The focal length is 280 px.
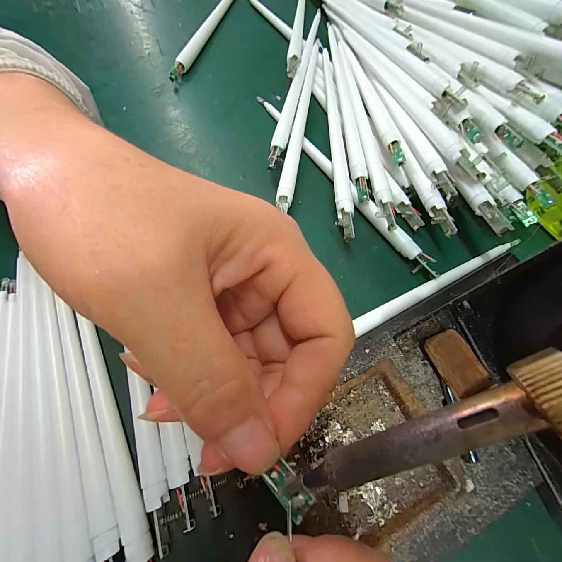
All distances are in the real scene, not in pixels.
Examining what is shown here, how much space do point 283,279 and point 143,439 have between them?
0.390 feet

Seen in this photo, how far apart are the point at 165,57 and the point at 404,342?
1.088ft

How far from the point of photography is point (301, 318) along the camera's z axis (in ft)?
0.28

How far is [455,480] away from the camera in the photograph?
0.445 ft

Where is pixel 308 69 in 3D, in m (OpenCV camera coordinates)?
(0.024, -0.186, 0.248)

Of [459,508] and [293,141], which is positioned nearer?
[459,508]

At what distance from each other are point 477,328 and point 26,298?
26.8 centimetres

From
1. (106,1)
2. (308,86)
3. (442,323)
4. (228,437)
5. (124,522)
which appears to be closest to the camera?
(228,437)

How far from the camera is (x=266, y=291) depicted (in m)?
0.09

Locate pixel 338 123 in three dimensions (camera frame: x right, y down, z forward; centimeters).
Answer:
(4.7, -13.0, 23.2)

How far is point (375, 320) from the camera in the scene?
17.1cm

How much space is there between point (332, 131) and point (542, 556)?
284 millimetres

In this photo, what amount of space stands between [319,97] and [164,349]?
0.26m

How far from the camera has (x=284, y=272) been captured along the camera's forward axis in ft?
0.28

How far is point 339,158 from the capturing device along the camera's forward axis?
0.22 m

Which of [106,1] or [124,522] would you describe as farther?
[106,1]

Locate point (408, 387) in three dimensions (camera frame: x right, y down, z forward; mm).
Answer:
(69, 58, 152)

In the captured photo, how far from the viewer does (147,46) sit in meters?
0.28

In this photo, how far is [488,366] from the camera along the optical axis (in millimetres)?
155

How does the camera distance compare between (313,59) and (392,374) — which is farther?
(313,59)

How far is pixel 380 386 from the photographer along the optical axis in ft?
0.52

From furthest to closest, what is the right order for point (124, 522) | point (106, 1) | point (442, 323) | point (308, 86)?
point (106, 1)
point (308, 86)
point (442, 323)
point (124, 522)

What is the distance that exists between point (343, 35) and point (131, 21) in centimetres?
21.8
